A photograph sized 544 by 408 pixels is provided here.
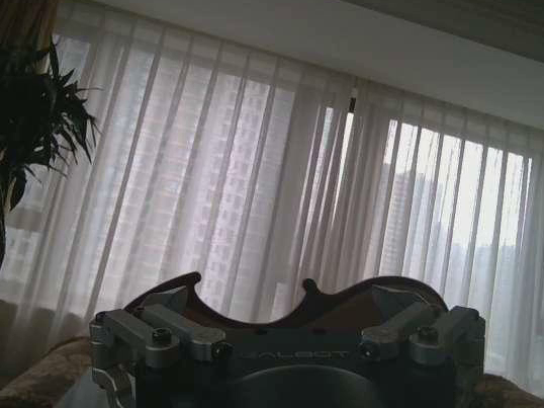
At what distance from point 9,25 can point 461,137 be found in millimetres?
2988

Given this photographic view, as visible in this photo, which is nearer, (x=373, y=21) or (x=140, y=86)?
(x=373, y=21)

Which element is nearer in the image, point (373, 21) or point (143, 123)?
point (373, 21)

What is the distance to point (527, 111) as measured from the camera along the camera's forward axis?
255.0 centimetres

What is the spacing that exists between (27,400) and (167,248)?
1553 mm

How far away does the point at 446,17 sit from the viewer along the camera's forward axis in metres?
1.875

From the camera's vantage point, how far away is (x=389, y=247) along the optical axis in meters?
2.706

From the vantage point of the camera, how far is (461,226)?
9.242ft

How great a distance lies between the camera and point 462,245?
9.190 feet

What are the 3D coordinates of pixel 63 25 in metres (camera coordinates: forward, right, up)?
(2.414, -1.296, 1.106)

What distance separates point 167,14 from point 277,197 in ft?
4.168

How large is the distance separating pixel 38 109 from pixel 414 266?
7.751 feet

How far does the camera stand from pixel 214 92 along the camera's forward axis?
254.6 cm

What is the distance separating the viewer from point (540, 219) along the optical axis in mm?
2944

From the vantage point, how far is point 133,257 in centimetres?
235.2

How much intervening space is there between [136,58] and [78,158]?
724mm

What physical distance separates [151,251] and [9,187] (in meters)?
0.845

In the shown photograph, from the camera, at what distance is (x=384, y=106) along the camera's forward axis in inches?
110.59

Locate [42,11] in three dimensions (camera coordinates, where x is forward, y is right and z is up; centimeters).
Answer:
(226.4, -133.7, 112.3)

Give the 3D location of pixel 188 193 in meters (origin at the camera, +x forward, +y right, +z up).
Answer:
(2.450, -0.516, 0.063)
